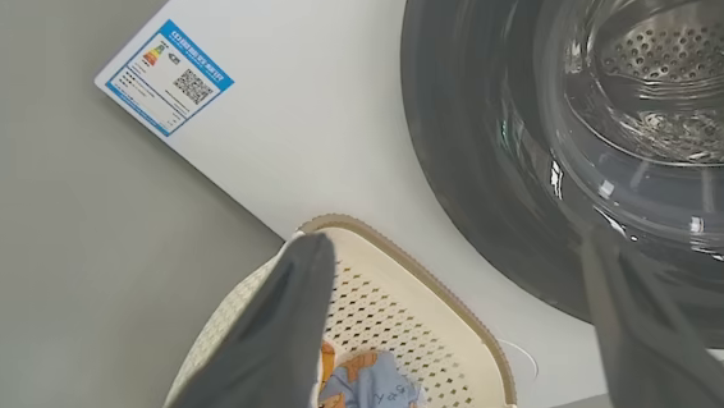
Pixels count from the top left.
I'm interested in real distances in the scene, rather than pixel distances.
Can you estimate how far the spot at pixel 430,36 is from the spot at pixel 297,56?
Roughly 119 mm in a straight line.
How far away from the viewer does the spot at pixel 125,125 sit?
Around 593 mm.
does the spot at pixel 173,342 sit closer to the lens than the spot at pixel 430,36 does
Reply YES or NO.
NO
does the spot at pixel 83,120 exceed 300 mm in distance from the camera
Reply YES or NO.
YES
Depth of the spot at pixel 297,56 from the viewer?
Depth: 486 mm.
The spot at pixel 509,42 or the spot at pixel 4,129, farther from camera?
I'd go with the spot at pixel 4,129.
